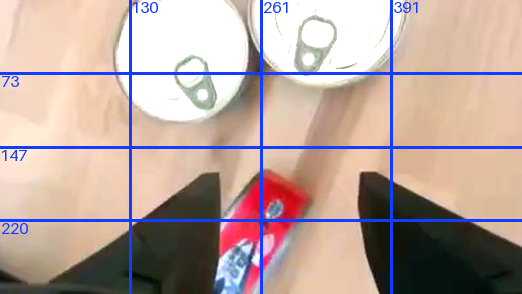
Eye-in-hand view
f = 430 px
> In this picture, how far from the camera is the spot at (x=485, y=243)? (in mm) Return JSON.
{"value_mm": 70}
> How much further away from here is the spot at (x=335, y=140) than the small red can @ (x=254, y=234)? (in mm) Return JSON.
{"value_mm": 66}
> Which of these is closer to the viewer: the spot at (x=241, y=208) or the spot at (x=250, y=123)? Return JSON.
{"value": "spot at (x=241, y=208)"}
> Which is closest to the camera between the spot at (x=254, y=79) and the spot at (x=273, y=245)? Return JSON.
{"value": "spot at (x=273, y=245)"}
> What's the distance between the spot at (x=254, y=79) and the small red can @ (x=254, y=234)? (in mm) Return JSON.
{"value_mm": 113}
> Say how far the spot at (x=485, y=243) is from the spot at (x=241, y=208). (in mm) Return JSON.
{"value_mm": 151}
